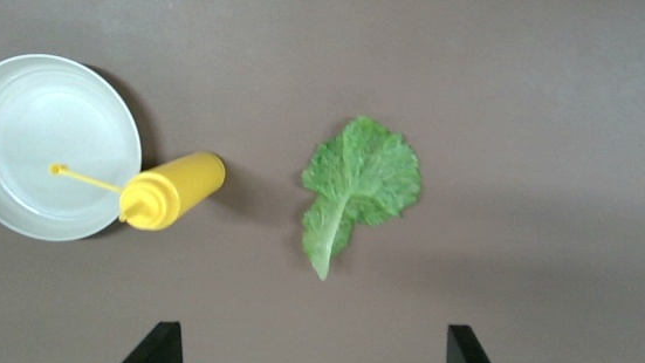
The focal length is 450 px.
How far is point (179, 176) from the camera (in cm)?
38.5
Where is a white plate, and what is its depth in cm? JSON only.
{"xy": [45, 110], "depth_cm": 48.8}
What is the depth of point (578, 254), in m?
0.507
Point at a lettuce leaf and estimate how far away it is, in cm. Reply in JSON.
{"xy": [362, 173], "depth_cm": 47.9}
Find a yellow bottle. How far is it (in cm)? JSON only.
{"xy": [162, 192], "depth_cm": 35.4}
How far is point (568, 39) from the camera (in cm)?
47.1
